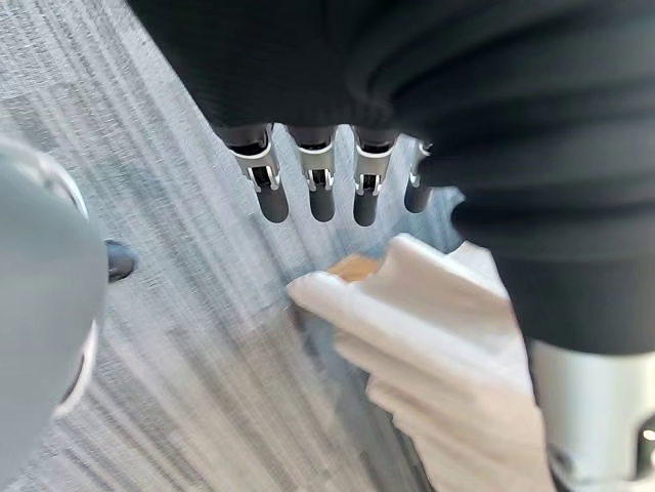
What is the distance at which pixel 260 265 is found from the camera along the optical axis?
62.3 centimetres

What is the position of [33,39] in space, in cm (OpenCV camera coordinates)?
(-40.5, -28.8, 40.3)

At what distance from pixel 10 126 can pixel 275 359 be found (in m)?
0.572

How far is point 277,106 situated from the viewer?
0.256 feet

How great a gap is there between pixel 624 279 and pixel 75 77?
617 mm

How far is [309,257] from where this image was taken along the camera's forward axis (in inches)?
26.53

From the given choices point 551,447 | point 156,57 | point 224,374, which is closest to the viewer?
point 551,447

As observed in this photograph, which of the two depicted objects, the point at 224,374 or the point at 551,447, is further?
the point at 224,374

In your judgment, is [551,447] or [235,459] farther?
[235,459]

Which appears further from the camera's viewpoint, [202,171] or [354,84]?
[202,171]

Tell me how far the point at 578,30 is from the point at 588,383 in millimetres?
65

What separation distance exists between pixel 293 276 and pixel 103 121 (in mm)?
405

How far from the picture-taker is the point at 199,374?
606 mm

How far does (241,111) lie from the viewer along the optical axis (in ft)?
0.273

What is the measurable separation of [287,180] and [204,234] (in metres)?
0.187

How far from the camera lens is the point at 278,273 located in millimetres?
646

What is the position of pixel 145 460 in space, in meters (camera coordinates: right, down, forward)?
(-0.364, 0.390, 0.590)

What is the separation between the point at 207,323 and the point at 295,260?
209 millimetres

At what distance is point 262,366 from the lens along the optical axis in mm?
671

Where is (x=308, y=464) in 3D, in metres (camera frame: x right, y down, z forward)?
(-0.072, 0.538, 0.801)

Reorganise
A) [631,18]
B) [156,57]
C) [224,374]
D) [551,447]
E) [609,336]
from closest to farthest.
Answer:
[631,18] → [609,336] → [551,447] → [156,57] → [224,374]

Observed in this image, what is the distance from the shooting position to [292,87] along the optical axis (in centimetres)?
7.1

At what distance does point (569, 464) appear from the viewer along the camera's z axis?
0.250 ft
